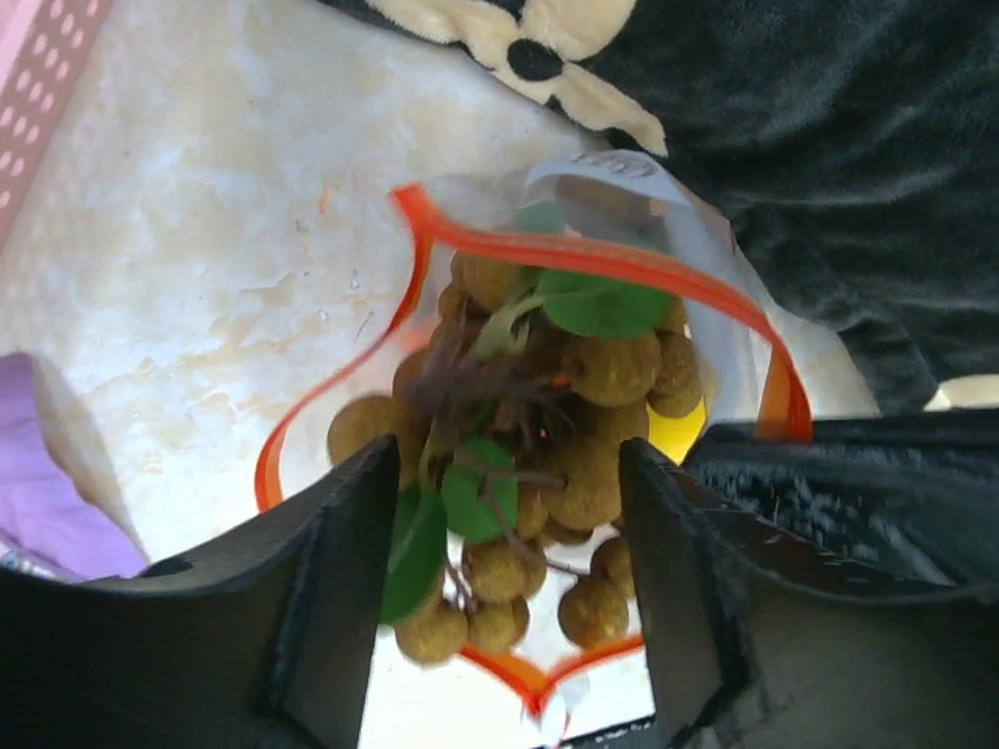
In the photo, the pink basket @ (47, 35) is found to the left of the gripper.
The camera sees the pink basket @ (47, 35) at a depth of 22.5 cm.
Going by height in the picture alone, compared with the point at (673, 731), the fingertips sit higher.
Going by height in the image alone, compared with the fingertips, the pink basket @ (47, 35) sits higher.
